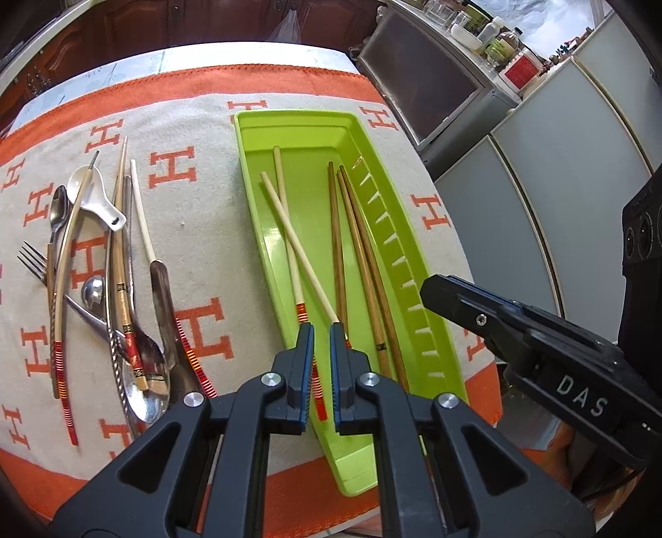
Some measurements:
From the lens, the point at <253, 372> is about 16 centimetres away.
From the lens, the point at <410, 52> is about 59 centimetres away.
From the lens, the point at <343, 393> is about 7 centimetres away.
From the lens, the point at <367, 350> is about 19 centimetres away.
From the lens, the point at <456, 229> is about 63 centimetres away.
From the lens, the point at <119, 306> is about 14 centimetres away.
